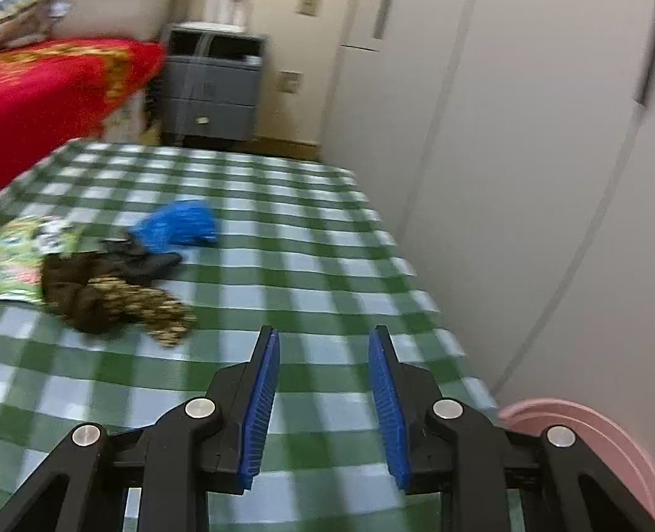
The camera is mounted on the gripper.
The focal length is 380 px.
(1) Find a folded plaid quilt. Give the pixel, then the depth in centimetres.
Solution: Not found
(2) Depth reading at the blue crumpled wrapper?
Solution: About 34.0 centimeters
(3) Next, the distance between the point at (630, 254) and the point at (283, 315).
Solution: About 37.2 centimeters
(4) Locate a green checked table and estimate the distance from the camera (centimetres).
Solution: (295, 246), 40.1 centimeters
